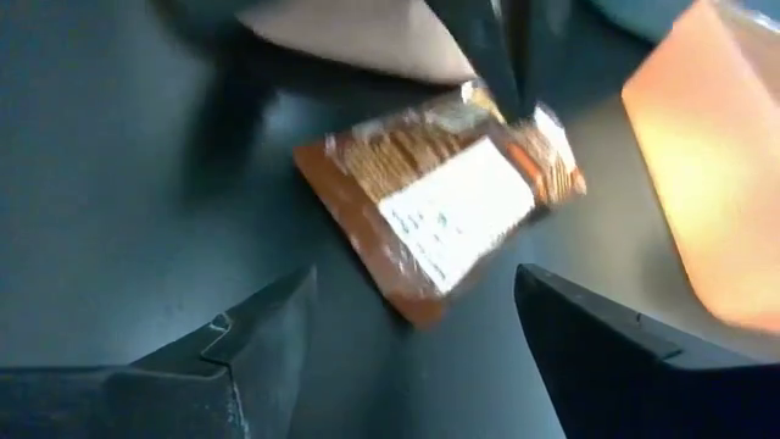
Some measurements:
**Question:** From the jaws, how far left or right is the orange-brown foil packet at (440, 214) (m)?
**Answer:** For the orange-brown foil packet at (440, 214): 0.010 metres right.

